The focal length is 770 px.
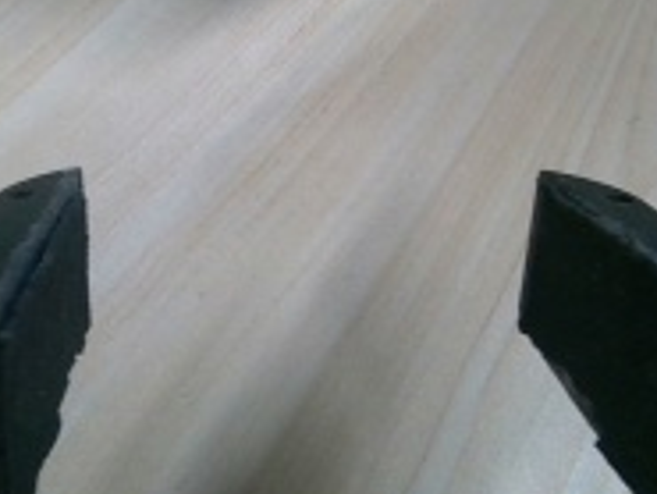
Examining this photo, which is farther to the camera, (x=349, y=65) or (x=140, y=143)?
(x=349, y=65)

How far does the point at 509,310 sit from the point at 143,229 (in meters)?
0.073

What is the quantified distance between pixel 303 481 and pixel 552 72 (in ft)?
0.370

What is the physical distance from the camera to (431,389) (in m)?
0.146

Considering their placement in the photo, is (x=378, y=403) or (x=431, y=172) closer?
(x=378, y=403)

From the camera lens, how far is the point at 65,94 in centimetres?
15.7

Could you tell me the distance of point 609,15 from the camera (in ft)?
0.656

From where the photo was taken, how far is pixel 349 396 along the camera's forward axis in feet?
0.465

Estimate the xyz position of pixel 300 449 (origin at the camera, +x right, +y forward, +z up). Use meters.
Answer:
(-0.005, 0.136, -0.034)

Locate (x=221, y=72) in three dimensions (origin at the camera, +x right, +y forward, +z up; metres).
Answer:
(-0.024, 0.167, 0.039)

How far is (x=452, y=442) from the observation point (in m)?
0.142

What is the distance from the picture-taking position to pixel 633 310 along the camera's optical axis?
84 mm

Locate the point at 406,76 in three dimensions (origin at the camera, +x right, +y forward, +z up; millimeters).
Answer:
(18, 178, 39)

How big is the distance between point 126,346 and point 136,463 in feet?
0.066

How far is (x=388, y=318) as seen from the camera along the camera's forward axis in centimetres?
15.0

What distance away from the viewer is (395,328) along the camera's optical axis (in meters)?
0.149

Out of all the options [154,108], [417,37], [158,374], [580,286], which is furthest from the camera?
[417,37]

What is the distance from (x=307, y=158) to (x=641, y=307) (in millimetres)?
91

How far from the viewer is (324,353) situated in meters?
0.144

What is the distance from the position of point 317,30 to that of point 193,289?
0.236ft

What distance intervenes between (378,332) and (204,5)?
0.086m

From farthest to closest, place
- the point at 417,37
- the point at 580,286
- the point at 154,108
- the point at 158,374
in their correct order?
the point at 417,37 > the point at 154,108 > the point at 158,374 > the point at 580,286
